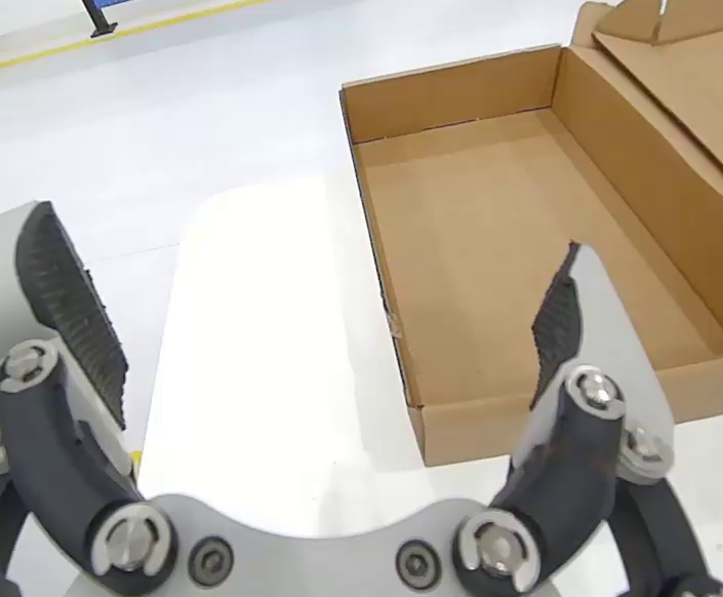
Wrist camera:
Which is closest to the camera between point [96, 165] and point [583, 11]?
Options: point [96, 165] | point [583, 11]
=> point [583, 11]
Determine whether point [282, 79] is positioned at a distance of less than 100 in from the camera.
Options: Yes | No
=> Yes
So how far away from us is point [299, 24] in this picture?
Options: 85 in | 53 in
=> 85 in
Work out how far point [556, 109] is from the camera's viewpoint.
Options: 39 in | 9 in | 19 in
=> 19 in
So how far is point [96, 165] from point [556, 109]?
Options: 143 in | 67 in | 302 in
=> 67 in
What is the depth value of point [413, 285]?
Options: 4 in | 6 in | 9 in | 14 in
=> 14 in
Where along the depth axis is point [633, 214], counting from the camera?
Options: 34 in | 23 in | 15 in | 10 in
=> 15 in
how far is point [633, 214] from point [299, 24] in real life
Options: 59 in | 87 in
=> 87 in
